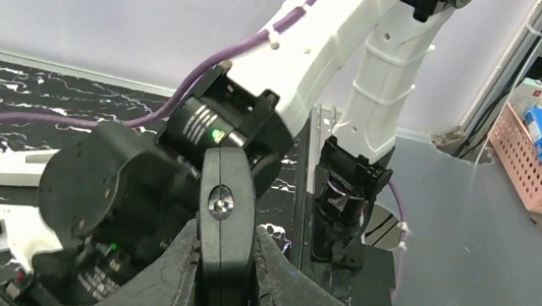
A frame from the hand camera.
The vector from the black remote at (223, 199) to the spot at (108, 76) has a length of 85.2cm.
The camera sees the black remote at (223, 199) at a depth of 10.5cm.
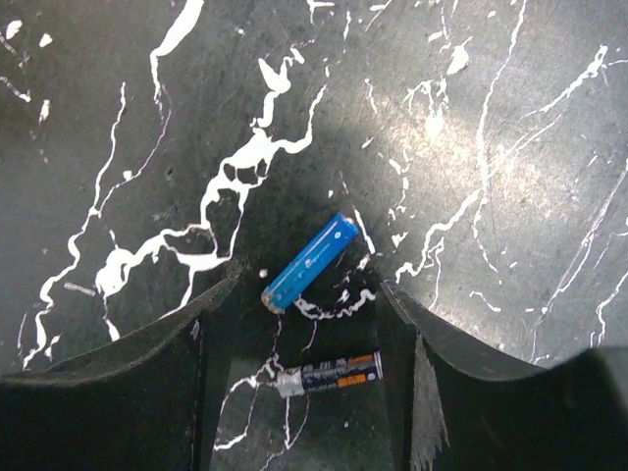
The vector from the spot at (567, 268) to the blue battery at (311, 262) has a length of 9.3cm.
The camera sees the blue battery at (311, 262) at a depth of 14.9cm.
